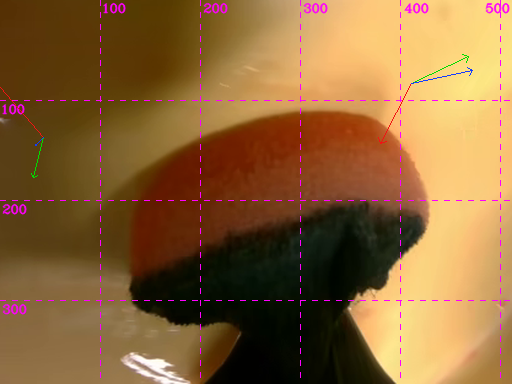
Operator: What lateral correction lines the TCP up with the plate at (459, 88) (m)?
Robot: 0.036 m to the right.
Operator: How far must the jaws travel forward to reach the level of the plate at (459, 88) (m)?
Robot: 0.014 m.
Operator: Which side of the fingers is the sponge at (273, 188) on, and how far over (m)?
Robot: 0.004 m to the left.
